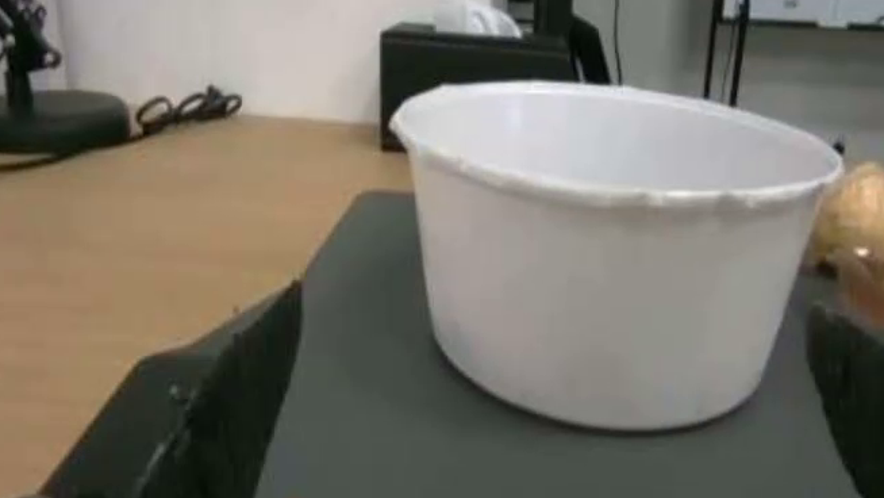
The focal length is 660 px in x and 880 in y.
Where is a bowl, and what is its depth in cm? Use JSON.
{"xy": [617, 244], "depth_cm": 25.8}
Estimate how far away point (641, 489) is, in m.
0.274
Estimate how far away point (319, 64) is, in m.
0.814
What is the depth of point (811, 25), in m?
2.737
